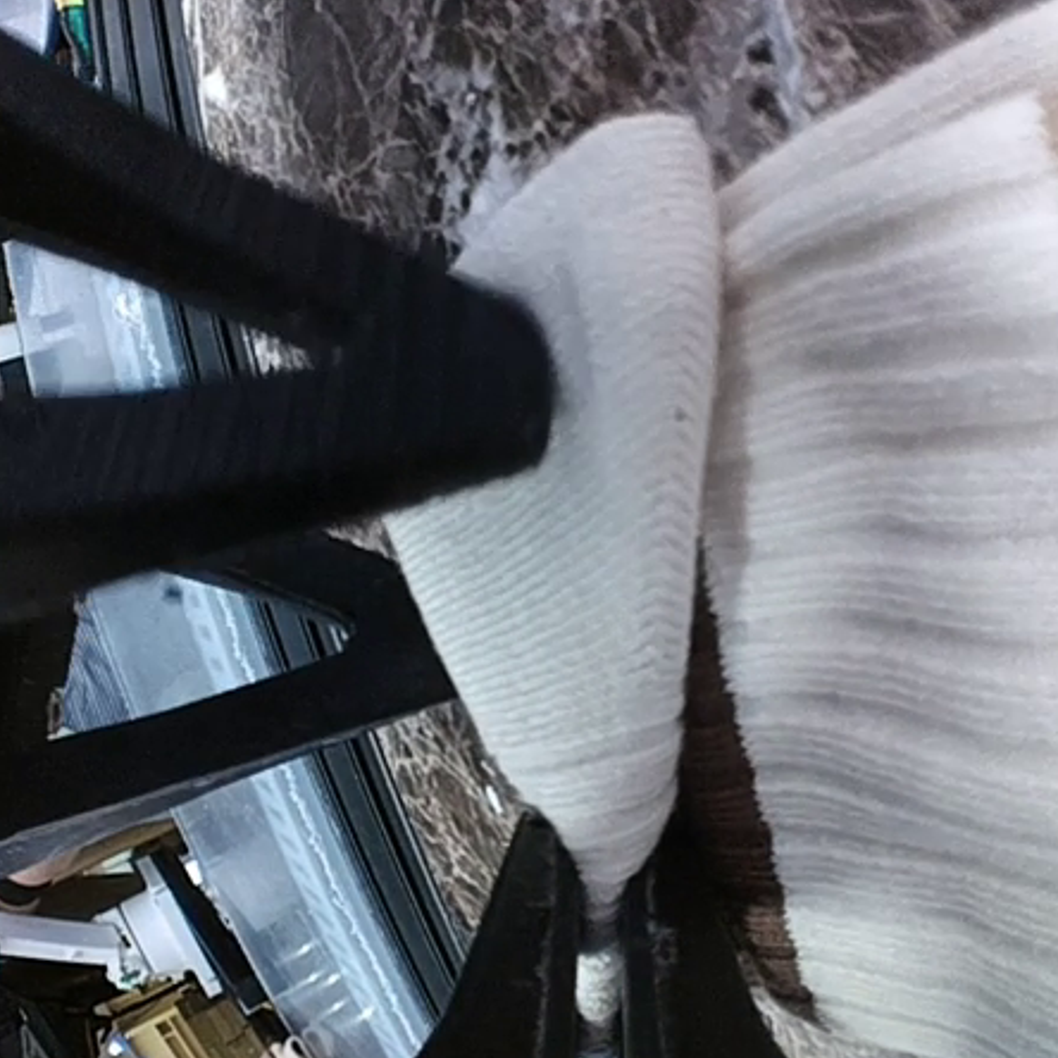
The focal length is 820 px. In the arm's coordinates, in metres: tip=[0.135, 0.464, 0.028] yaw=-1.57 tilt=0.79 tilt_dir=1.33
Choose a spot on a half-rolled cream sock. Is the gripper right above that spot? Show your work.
Half-rolled cream sock: pixel (551, 577)
Where the gripper would land: (667, 807)
Error right in the image ≈ -0.003 m
Error up in the image ≈ 0.032 m
Image right, in the arm's axes = (cos(yaw), sin(yaw)) = (cos(-1.57), sin(-1.57)) = (0.001, -1.000)
Image up, in the arm's axes = (-sin(yaw), cos(yaw)) = (1.000, 0.001)
Move = error right · image right + error up · image up = -0.003 · (0.001, -1.000) + 0.032 · (1.000, 0.001) = (0.032, 0.003) m
Goal = tip + move = (0.135, 0.464) + (0.032, 0.003) = (0.167, 0.467) m
Length of the move = √(0.032² + 0.003²) = 0.032 m
Lined up (within 0.02 m)? 0.032 ≥ 0.02, so no
